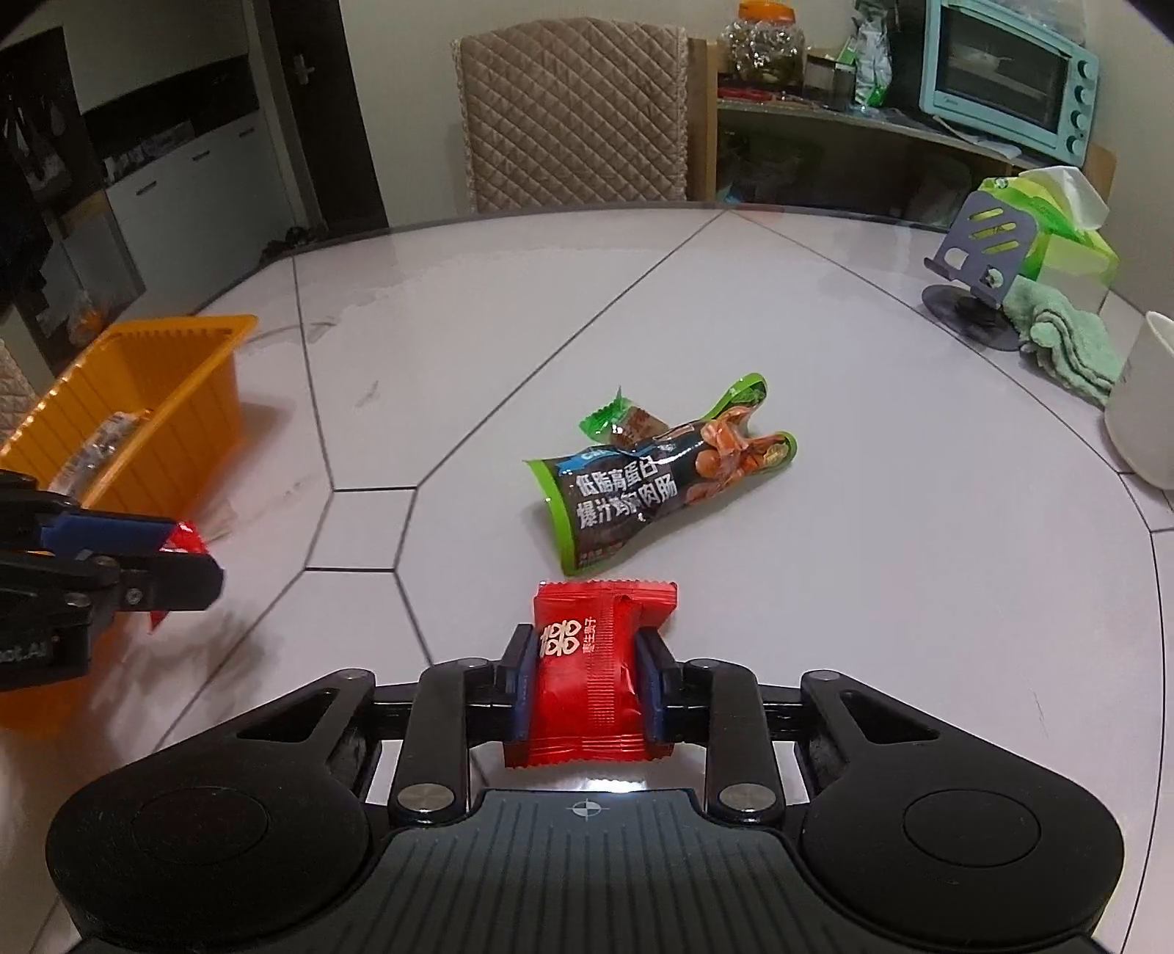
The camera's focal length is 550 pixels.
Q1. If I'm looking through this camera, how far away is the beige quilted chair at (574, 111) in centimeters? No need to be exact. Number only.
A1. 83

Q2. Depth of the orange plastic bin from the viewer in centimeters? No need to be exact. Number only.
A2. 27

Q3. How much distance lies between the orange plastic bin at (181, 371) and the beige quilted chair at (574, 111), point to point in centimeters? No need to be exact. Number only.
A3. 89

